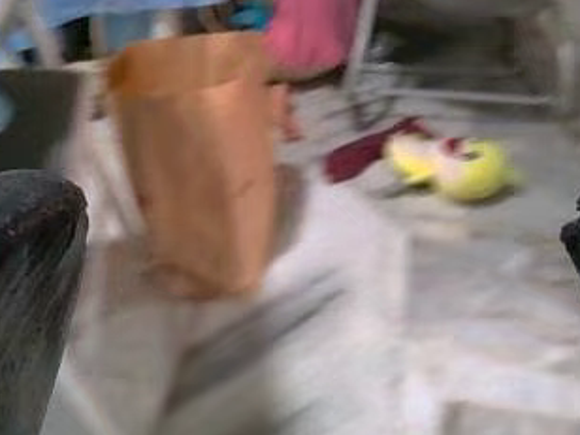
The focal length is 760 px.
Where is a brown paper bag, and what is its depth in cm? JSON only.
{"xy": [200, 157], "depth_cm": 104.9}
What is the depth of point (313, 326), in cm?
111.2
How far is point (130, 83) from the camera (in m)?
1.177
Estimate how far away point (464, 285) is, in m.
1.184
